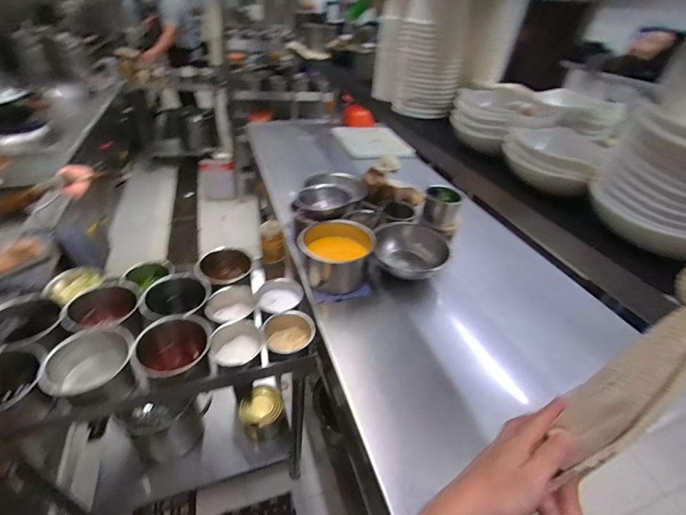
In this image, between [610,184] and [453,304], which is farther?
[453,304]

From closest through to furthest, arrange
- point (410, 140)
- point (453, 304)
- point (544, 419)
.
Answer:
point (544, 419) → point (410, 140) → point (453, 304)

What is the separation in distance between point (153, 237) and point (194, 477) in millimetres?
1467

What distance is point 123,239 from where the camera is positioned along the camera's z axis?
1.97m

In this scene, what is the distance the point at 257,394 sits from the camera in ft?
4.02

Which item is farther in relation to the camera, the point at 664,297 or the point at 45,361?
the point at 45,361

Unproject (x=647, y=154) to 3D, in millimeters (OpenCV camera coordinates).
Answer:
(314, -106, 347)

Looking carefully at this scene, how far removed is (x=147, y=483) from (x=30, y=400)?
56.8 cm

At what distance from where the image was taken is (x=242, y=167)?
2.47 m

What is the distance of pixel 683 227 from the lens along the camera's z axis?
0.34 meters

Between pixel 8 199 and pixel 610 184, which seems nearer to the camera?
pixel 610 184

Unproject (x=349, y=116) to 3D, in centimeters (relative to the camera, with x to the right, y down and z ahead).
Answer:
(3.8, -80.2, 190.9)

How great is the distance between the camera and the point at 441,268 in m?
0.95

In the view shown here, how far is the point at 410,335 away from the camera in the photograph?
801 millimetres

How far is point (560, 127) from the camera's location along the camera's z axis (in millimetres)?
531

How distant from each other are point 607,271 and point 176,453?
4.261 ft

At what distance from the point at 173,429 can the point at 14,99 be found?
1596mm

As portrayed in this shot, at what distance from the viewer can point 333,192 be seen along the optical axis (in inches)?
39.70

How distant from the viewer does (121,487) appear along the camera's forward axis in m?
1.13

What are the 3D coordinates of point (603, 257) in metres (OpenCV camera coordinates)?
(0.312, 0.000, 0.403)

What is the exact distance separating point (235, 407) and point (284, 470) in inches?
13.18

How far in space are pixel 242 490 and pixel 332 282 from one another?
91.3 centimetres

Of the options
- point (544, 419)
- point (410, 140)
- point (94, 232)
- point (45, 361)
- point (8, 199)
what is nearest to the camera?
point (544, 419)
